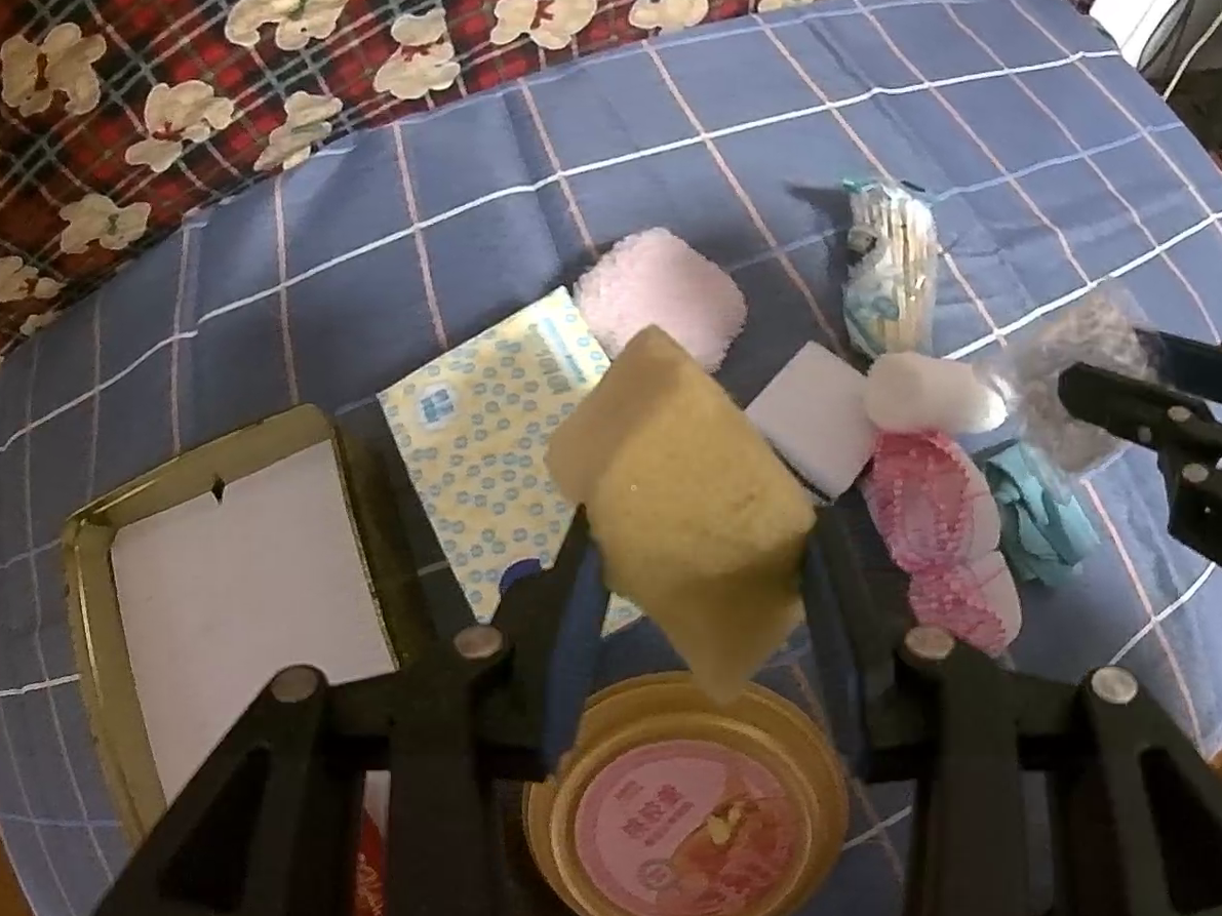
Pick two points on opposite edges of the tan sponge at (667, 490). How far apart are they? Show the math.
True size ≈ 6.4 cm
Opposite edges: (583, 400), (795, 626)
Size in pixels = sqrt((795 - 583)^2 + (626 - 400)^2) = 310 px
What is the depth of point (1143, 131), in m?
0.408
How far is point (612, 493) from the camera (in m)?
0.114
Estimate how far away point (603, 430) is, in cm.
12.4
